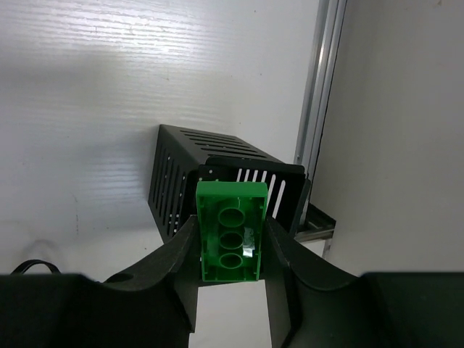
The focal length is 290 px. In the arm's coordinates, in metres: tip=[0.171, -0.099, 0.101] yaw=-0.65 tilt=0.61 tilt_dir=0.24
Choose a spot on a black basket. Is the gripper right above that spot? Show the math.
Black basket: pixel (191, 156)
Spot straight below the gripper: (231, 218)
Gap right in the image ≈ -0.011 m
Gap up in the image ≈ 0.026 m
Image right, in the arm's axes = (cos(yaw), sin(yaw)) = (cos(-0.65), sin(-0.65)) = (0.796, -0.605)
Image up, in the arm's axes = (-sin(yaw), cos(yaw)) = (0.605, 0.796)
Move = gap right * image right + gap up * image up = -0.011 * (0.796, -0.605) + 0.026 * (0.605, 0.796) = (0.007, 0.027) m
New position = tip + move = (0.171, -0.099) + (0.007, 0.027) = (0.178, -0.072) m
Distance to move = sqrt(0.007^2 + 0.027^2) = 0.028 m
Lined up (within 0.02 m)? 0.028 >= 0.02, so no
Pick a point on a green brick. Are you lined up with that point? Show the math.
Green brick: pixel (230, 208)
Spot straight below the gripper: (231, 218)
Gap right in the image ≈ -0.006 m
Gap up in the image ≈ 0.014 m
Image right, in the arm's axes = (cos(yaw), sin(yaw)) = (cos(-0.65), sin(-0.65)) = (0.796, -0.605)
Image up, in the arm's axes = (-sin(yaw), cos(yaw)) = (0.605, 0.796)
Move = gap right * image right + gap up * image up = -0.006 * (0.796, -0.605) + 0.014 * (0.605, 0.796) = (0.004, 0.015) m
New position = tip + move = (0.171, -0.099) + (0.004, 0.015) = (0.175, -0.084) m
Distance to move = sqrt(0.004^2 + 0.015^2) = 0.016 m
Lined up (within 0.02 m)? 0.016 < 0.02, so yes
